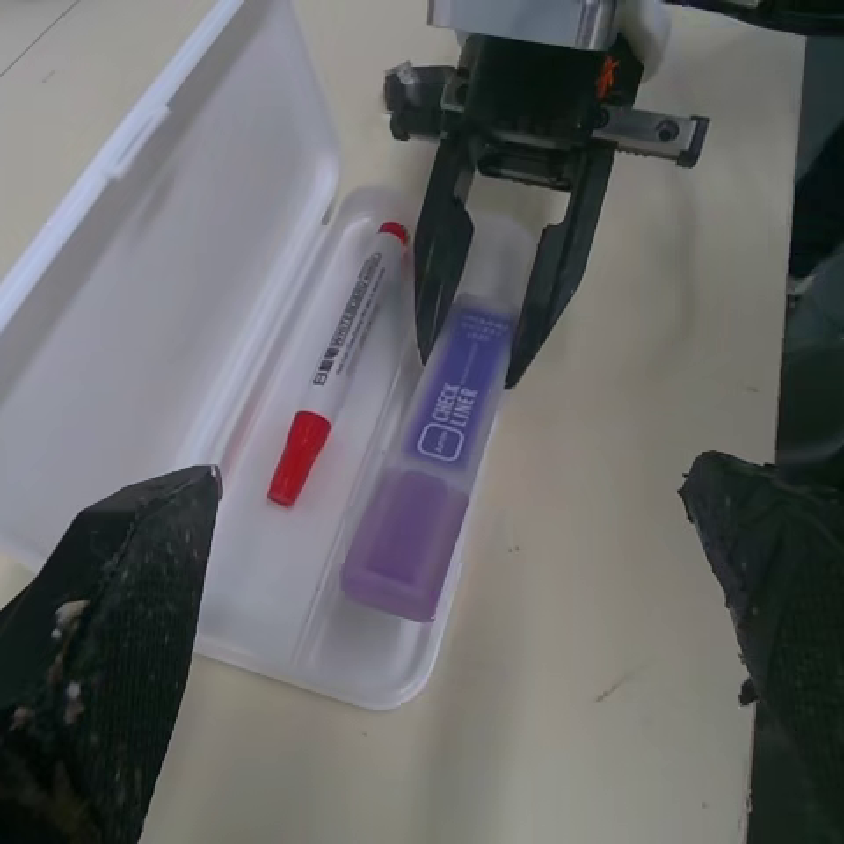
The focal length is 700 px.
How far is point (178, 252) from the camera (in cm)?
20.7
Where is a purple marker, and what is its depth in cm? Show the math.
Location: (394, 570)
Edges: (397, 442), (477, 466)
Size in pixels = sqrt((477 - 397)**2 + (466 - 442)**2) = 84 px
Actual size ~ 2.6 cm
Depth = focal length * actual size / size in pixels = 700 * 2.6 / 84 = 21.7 cm
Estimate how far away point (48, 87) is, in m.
0.36
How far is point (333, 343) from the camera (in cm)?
26.3
